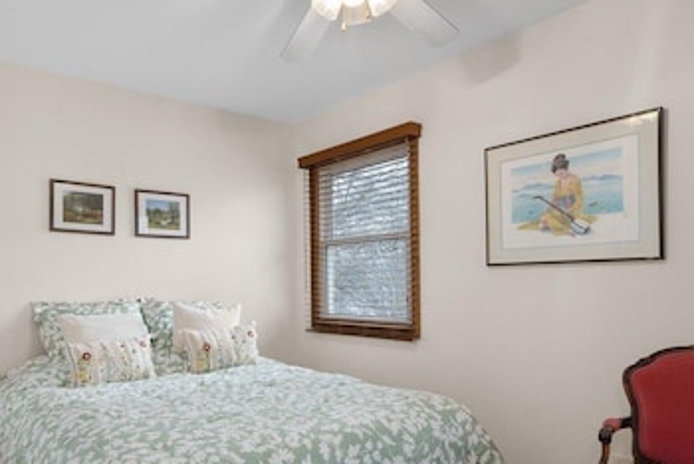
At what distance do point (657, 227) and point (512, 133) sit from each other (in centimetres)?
90

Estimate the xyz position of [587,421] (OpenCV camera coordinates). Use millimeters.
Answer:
(1170, 947, 2746)

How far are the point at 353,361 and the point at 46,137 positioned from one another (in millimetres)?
2570

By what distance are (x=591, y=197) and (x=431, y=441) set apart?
148 centimetres

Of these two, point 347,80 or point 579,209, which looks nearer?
point 579,209

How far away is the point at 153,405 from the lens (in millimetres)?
2206

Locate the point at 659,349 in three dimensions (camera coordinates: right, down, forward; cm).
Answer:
(138, 54, 257)

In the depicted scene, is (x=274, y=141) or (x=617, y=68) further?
(x=274, y=141)

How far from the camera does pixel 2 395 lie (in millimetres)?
2510

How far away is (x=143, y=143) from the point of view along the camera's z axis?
3.70 m

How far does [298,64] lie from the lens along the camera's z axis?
3431mm

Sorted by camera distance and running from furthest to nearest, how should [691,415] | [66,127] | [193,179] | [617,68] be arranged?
[193,179]
[66,127]
[617,68]
[691,415]

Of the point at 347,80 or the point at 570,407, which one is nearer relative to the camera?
the point at 570,407

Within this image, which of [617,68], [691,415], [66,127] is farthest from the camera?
[66,127]

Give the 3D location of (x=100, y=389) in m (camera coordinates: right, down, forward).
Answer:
(-1.24, 0.79, 2.52)

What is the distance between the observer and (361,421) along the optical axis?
202cm

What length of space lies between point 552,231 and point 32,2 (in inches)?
111

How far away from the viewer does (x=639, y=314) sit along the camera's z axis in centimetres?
265

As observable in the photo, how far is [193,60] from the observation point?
3256mm

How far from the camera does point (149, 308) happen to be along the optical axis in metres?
3.37

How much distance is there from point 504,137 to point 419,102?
0.69 metres

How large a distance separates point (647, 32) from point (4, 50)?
3.32 m

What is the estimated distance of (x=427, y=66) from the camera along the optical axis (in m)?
3.59
